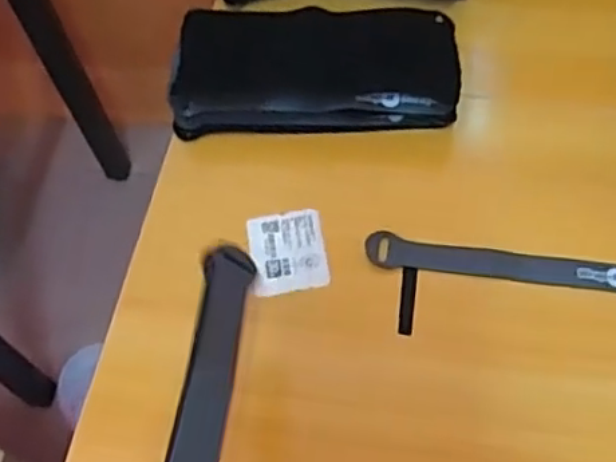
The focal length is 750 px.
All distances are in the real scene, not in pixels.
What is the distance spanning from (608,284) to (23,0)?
27.45 inches

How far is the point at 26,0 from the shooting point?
33.51 inches

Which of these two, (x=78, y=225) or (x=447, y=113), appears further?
(x=78, y=225)

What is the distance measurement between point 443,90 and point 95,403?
30.7 cm

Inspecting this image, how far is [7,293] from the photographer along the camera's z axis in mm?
1079

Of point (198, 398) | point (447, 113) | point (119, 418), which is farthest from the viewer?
point (447, 113)

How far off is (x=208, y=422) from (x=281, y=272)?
6.89 inches

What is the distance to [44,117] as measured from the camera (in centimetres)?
126.7

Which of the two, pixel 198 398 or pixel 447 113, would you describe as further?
pixel 447 113

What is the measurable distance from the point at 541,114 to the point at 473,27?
92mm

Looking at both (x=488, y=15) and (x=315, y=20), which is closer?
(x=315, y=20)

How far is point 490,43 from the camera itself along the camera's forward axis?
59.2cm

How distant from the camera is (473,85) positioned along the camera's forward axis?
1.926 feet

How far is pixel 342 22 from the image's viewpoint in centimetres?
52.6

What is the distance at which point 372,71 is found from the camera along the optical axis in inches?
20.44

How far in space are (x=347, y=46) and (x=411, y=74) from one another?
0.161 ft

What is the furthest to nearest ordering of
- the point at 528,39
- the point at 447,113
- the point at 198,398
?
the point at 528,39 > the point at 447,113 > the point at 198,398

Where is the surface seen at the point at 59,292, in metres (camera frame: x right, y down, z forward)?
(-0.355, 0.088, 1.100)

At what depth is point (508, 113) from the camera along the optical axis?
1.891 ft

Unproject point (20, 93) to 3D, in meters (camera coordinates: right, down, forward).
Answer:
(-0.464, -0.224, 1.234)

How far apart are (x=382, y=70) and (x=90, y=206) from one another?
2.510 ft

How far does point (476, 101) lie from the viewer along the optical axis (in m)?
0.585

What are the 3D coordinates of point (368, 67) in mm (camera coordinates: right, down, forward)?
(43, -114, 520)
